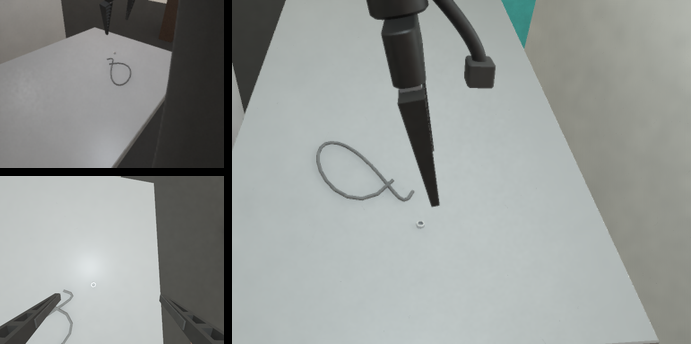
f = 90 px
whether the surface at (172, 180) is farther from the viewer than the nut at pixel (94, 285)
Yep

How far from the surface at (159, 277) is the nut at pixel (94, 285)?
109.1 cm

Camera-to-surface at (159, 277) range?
109.0 cm

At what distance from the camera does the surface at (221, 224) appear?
138.8 cm

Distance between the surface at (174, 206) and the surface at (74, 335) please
156.8 cm

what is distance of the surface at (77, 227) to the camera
19.3 cm

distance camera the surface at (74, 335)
18.4 cm

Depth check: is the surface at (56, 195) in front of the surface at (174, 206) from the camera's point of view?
Yep

